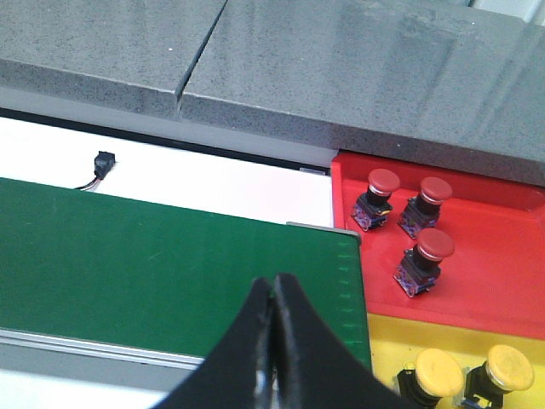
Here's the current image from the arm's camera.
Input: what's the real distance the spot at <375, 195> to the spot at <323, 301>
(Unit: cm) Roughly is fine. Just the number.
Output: 18
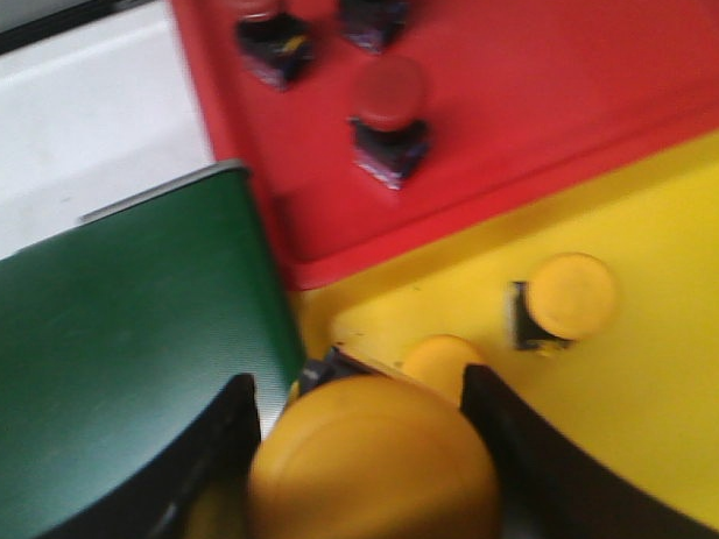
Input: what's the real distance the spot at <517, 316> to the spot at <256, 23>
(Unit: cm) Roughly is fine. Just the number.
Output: 21
